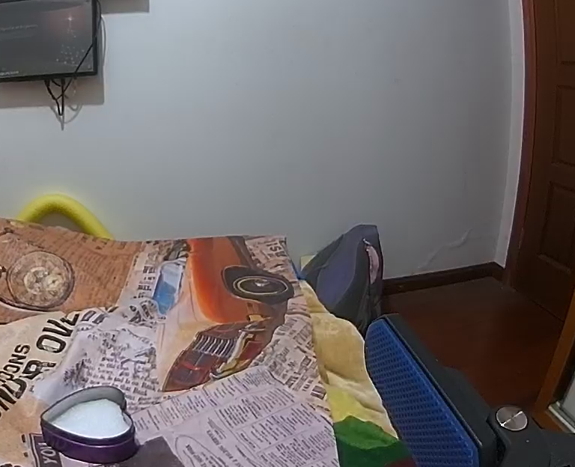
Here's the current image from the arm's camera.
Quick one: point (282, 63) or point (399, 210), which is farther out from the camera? point (399, 210)
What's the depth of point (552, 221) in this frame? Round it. 1.9 m
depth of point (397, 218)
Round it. 2.0 m
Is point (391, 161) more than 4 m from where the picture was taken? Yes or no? no
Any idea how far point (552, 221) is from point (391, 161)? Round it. 0.8 m
